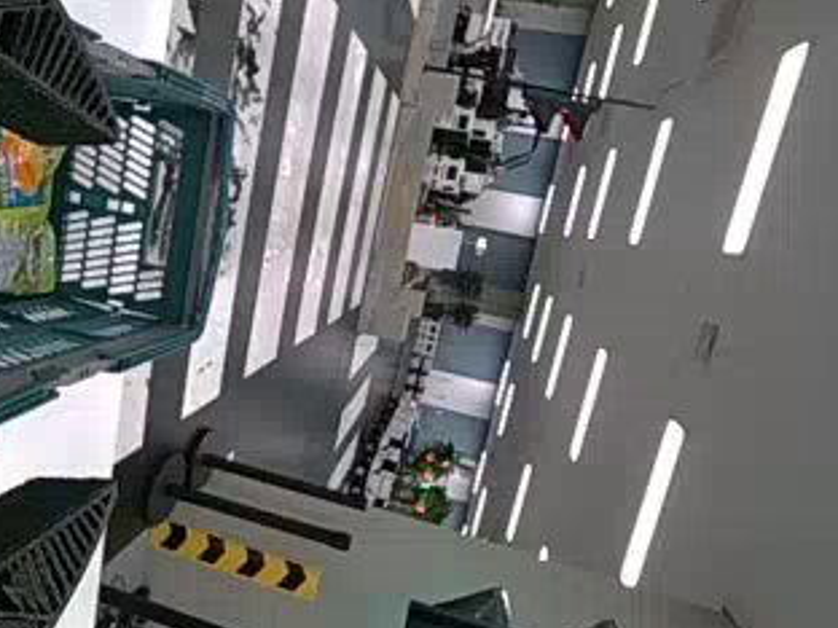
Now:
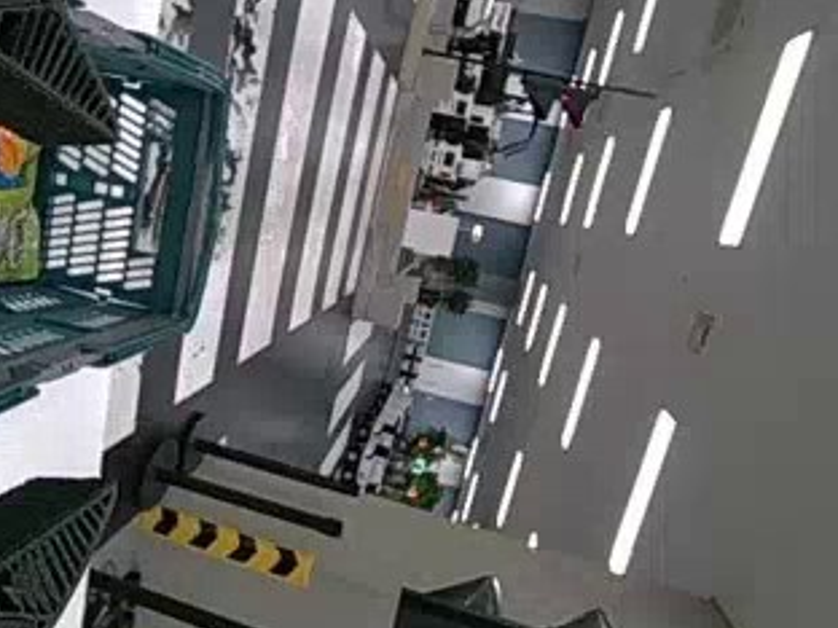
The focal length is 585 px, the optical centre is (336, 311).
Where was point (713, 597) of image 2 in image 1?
[723, 607]
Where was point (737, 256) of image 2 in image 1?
[741, 266]
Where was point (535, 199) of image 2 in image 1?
[539, 211]
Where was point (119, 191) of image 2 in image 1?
[130, 208]
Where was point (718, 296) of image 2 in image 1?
[723, 305]
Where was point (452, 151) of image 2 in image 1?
[455, 165]
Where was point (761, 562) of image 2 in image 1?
[774, 572]
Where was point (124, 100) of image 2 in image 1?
[135, 122]
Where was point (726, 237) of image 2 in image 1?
[730, 246]
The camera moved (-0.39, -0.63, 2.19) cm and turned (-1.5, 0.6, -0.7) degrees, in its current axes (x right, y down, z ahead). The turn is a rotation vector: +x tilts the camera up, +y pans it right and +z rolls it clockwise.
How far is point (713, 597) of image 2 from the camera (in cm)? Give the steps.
Same point in image 1: (723, 607)
Lens distortion: small
Without the rotation = (723, 607) rotated by (1.5, -0.6, 0.7) degrees = (706, 591)
Disparity in x = 706 - 713 = -7 px, too small to triangulate
Estimated depth ~ 286.6 cm
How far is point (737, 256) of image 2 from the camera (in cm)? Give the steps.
Same point in image 1: (741, 266)
Lens distortion: small
Without the rotation = (741, 266) rotated by (1.5, -0.6, 0.7) degrees = (734, 256)
Disparity in x = 734 - 737 = -3 px, too small to triangulate
Estimated depth ~ 356.6 cm
